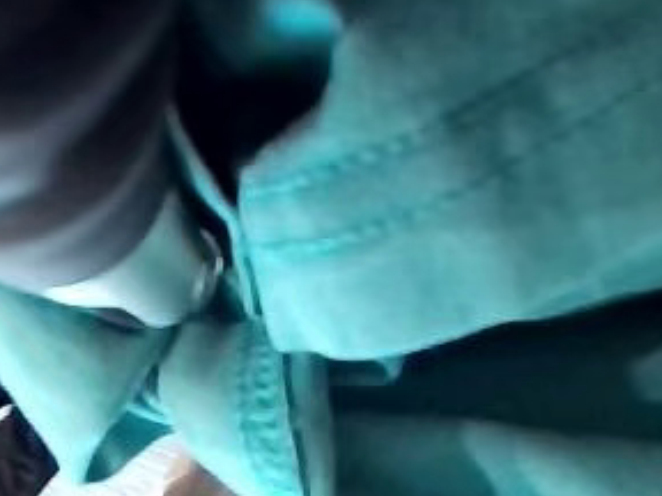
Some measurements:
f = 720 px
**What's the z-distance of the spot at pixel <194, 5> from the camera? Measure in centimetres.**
7.8 centimetres.

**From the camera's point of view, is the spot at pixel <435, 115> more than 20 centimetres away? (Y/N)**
N

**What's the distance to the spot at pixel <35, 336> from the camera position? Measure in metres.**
Roughly 0.101 metres.

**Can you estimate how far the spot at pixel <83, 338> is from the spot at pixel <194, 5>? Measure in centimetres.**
That's roughly 4.9 centimetres.

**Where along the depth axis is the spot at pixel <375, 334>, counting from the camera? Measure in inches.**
3.1 inches from the camera.

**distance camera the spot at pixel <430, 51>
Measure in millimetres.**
81 millimetres, roughly.

